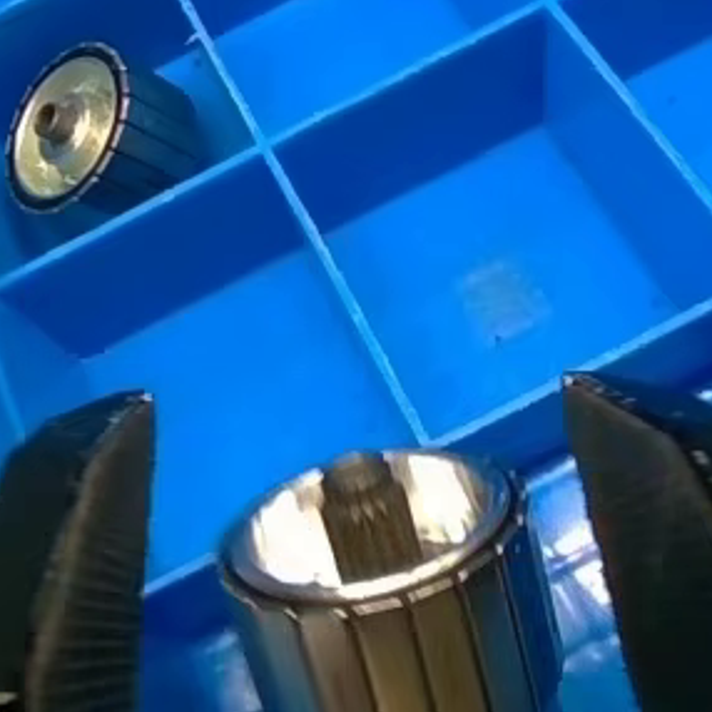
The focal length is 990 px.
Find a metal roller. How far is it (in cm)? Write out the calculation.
Pixel: (397, 636)
Edges: (245, 652), (537, 579)
Apparent span = √((537 − 245)² + (652 − 579)²) = 301 px
True span ≈ 3.3 cm
Distance from the camera = focal length × true span / apparent span = 990 × 3.3 / 301 = 10.9 cm
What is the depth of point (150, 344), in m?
0.192
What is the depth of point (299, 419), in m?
0.178
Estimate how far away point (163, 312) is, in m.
0.191
